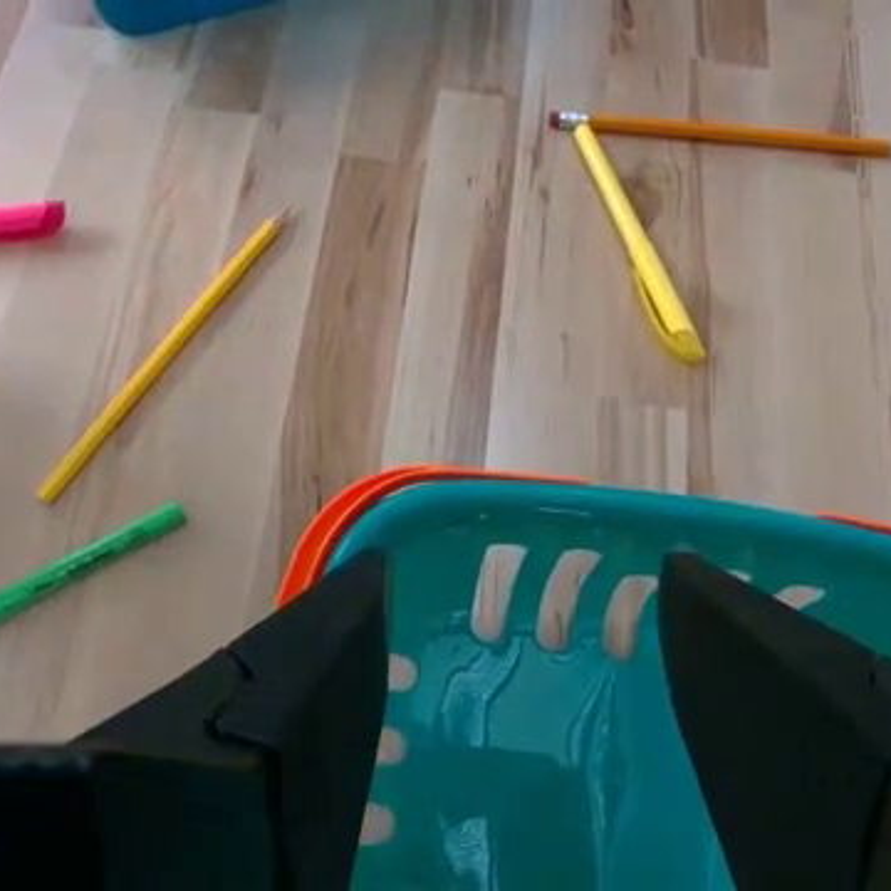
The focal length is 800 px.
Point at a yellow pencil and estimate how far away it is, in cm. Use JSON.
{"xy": [231, 273], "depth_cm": 37.1}
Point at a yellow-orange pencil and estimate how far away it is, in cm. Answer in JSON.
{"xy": [738, 134], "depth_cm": 41.4}
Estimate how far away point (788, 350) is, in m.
0.38
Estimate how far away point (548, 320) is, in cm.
37.6
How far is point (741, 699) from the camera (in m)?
0.08
